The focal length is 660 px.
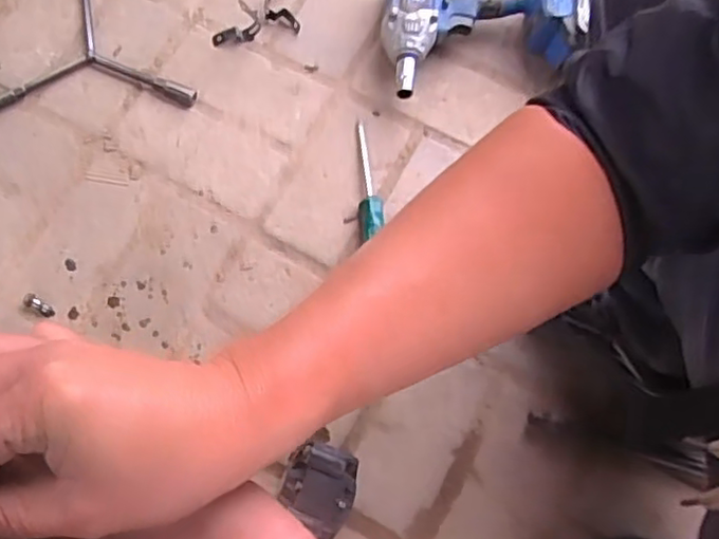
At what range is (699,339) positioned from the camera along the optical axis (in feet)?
1.51

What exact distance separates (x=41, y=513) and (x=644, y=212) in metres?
0.28

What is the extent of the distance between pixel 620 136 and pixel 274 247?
44.4cm

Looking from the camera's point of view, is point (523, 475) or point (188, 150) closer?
point (523, 475)

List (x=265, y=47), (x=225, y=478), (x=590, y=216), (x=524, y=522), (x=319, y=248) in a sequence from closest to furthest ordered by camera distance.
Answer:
(x=225, y=478) → (x=590, y=216) → (x=524, y=522) → (x=319, y=248) → (x=265, y=47)

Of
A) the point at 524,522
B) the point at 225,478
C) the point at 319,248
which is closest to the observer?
the point at 225,478

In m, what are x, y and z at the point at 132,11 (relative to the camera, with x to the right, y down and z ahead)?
(-0.275, -0.311, 0.784)

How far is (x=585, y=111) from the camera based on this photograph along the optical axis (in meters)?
0.31

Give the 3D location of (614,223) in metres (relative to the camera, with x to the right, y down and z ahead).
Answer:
(0.100, -0.017, 0.312)

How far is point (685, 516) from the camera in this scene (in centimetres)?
67.4

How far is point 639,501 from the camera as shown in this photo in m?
0.68

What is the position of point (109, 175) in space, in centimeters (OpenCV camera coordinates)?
(-27.6, -10.4, 70.0)

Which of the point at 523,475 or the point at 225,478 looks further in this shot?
the point at 523,475

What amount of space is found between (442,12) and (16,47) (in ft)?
1.58

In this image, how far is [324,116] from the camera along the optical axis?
0.77 meters

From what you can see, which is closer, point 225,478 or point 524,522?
point 225,478

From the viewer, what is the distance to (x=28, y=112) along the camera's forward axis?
70.6 centimetres

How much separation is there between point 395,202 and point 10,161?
16.83 inches

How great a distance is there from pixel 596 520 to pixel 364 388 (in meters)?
0.49

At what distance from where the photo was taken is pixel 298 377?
255 mm

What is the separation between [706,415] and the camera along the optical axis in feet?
1.49

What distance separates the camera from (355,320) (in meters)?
0.27

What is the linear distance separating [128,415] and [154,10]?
69.7 centimetres
